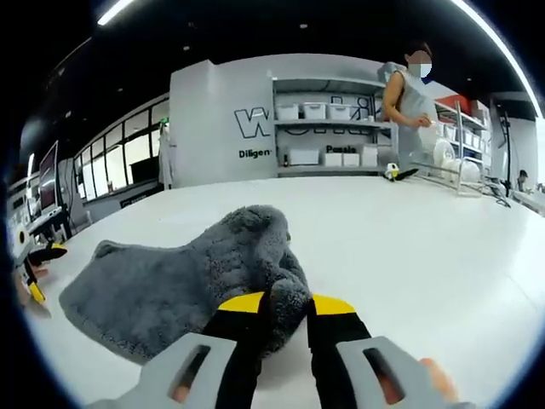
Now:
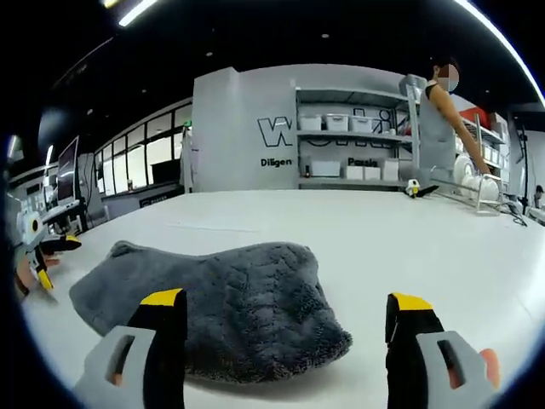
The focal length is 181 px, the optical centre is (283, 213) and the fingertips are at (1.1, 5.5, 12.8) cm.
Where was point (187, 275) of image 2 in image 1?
[170, 268]
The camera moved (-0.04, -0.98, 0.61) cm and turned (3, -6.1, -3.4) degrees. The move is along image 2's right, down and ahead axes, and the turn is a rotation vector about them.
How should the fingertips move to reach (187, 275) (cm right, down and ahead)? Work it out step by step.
In image 1: (170, 268)
Lens distortion: too large to triangulate
Estimated depth: about 18.7 cm
Right of the camera: about -11.6 cm
Down from the camera: about 7.6 cm
Offset = (right, down, depth) - fingertips = (-11.6, 7.6, 18.7) - (1.1, 5.5, 12.8) = (-12.7, 2.1, 5.9) cm
Would closing now pinch that exact spot? no
